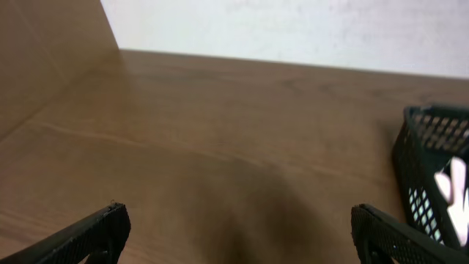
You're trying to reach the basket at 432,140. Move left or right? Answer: The basket at 432,140? right.
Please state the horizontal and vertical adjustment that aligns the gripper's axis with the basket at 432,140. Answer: Go 315 millimeters right and 105 millimeters down.
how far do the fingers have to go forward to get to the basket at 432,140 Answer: 263 millimeters ahead.
